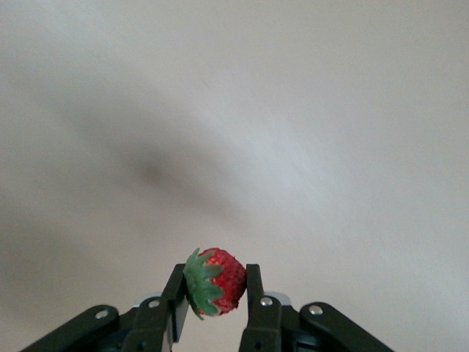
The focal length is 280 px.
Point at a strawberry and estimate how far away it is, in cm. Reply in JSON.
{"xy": [215, 276], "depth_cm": 13.3}
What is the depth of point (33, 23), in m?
0.298
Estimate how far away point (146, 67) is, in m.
0.306
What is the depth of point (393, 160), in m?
0.327
